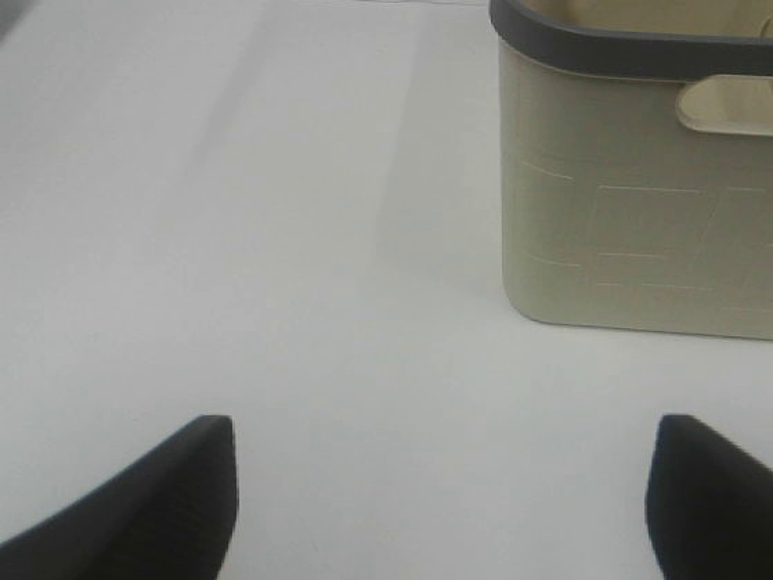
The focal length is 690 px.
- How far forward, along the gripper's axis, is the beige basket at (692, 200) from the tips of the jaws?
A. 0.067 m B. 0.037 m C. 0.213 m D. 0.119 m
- C
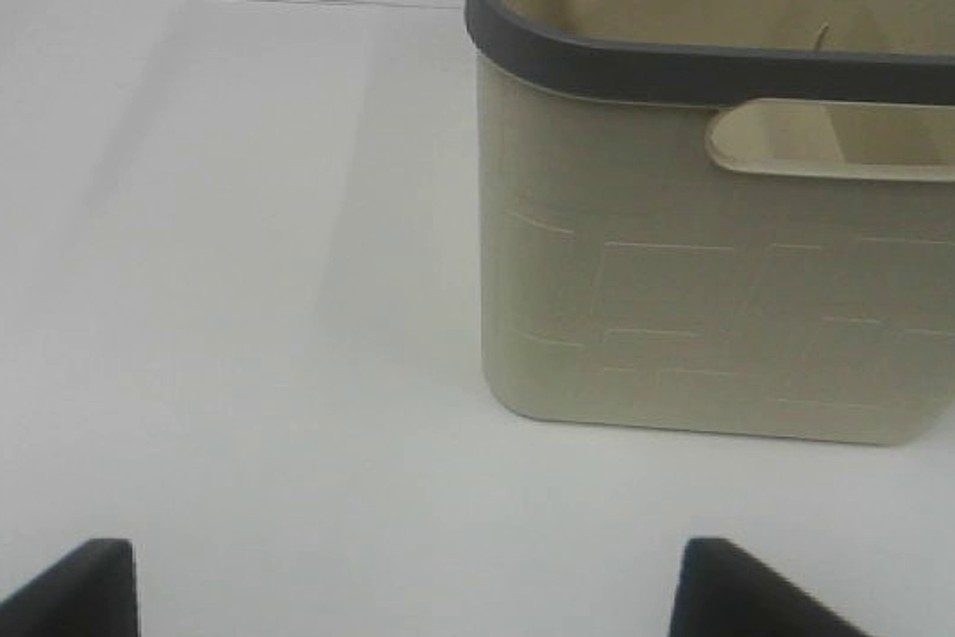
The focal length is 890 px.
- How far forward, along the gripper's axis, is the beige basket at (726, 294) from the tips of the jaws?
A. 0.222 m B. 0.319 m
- A
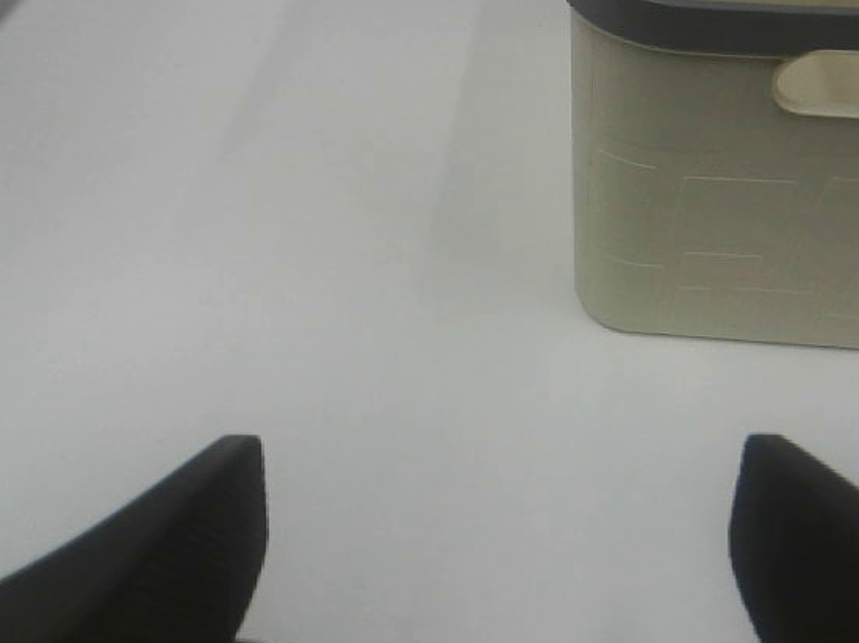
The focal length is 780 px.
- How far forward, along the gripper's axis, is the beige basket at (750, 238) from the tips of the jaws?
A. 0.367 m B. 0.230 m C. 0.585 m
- B
